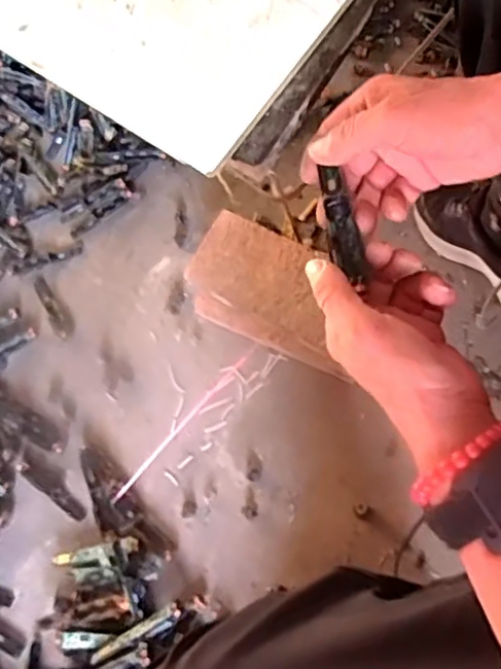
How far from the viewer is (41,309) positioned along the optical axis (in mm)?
902

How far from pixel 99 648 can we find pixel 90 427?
23.1cm

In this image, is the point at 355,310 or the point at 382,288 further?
the point at 382,288

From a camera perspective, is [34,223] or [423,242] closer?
[423,242]

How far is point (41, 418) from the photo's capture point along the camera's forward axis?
881 millimetres

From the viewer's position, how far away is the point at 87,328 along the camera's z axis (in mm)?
895

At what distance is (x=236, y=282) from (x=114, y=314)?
19.9 cm

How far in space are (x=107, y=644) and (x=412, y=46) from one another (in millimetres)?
821

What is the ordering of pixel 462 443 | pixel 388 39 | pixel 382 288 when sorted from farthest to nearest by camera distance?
pixel 388 39 → pixel 382 288 → pixel 462 443

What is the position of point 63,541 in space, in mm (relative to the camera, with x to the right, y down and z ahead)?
(-207, 224, 828)

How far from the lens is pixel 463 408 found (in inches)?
13.40

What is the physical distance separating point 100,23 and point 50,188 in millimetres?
502

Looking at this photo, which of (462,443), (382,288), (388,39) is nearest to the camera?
(462,443)

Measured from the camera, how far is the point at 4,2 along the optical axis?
487mm

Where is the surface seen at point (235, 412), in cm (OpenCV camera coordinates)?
(-1.6, 8.8, 83.9)

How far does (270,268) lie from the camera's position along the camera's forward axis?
77.1 cm

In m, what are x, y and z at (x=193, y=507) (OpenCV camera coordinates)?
(-0.061, 0.191, 0.819)

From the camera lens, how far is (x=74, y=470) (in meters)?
0.856

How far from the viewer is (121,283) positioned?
2.966 ft

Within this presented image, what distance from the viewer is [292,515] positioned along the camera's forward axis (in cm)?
79.4

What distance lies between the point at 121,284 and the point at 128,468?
0.762ft

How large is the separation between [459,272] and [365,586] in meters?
0.486

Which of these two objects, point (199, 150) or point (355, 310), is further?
point (199, 150)
